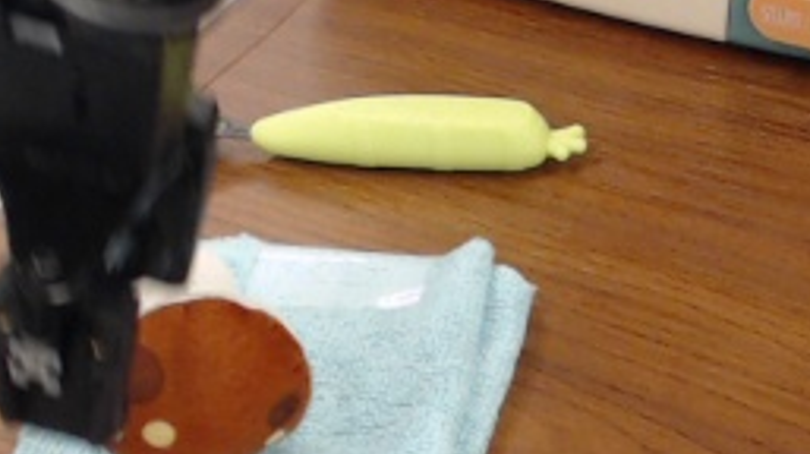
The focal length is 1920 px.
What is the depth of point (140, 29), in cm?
36.9
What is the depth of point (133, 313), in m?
0.405
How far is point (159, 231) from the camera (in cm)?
46.6
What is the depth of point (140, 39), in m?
0.376
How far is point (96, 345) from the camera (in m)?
0.400
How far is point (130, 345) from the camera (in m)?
0.413
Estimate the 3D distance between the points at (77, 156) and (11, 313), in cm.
3.6
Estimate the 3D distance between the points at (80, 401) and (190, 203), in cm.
6.1
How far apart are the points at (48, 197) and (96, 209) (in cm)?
1.0
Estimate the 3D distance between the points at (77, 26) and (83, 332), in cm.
6.3
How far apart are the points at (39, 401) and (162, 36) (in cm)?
9.7
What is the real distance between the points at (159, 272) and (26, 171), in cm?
8.1
